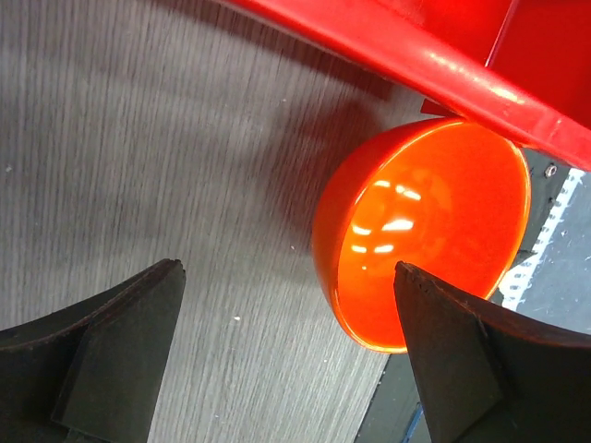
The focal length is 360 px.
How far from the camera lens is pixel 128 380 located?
0.326 feet

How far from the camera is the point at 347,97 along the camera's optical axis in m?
0.176

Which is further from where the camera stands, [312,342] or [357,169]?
[312,342]

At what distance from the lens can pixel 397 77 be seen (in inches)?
3.73

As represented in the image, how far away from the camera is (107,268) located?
157 millimetres

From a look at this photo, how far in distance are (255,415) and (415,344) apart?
151mm

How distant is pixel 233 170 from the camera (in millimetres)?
165

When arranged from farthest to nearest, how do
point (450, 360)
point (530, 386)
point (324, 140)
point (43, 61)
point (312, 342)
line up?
1. point (312, 342)
2. point (324, 140)
3. point (43, 61)
4. point (450, 360)
5. point (530, 386)

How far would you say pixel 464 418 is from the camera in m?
0.089

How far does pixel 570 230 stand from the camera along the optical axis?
30.7 centimetres

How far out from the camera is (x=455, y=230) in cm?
19.4

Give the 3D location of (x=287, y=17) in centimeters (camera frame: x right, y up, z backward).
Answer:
(-0.2, 4.4, -7.6)

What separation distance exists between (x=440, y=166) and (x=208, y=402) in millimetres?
183

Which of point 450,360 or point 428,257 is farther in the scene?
point 428,257

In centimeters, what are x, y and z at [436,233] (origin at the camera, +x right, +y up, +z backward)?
(7.7, -0.6, -19.8)

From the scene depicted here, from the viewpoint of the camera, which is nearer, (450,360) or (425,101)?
(450,360)

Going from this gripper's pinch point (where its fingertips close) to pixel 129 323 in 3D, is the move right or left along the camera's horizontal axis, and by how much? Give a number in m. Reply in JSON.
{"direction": "left", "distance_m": 0.043}

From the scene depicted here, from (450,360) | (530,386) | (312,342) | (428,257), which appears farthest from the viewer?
(312,342)

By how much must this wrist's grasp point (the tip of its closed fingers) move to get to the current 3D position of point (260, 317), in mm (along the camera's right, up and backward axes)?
(-16, -34, -54)

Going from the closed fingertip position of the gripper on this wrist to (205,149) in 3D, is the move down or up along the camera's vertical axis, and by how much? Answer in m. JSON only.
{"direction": "up", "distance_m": 0.050}

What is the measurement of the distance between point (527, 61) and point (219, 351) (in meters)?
0.220

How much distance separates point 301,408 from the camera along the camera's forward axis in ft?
0.810

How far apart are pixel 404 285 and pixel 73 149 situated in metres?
0.135

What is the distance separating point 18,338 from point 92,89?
9.5 centimetres

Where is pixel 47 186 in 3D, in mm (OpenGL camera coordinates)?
(-95, 14, -136)

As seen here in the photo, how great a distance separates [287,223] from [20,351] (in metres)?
0.136

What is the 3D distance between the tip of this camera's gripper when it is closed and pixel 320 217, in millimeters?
25
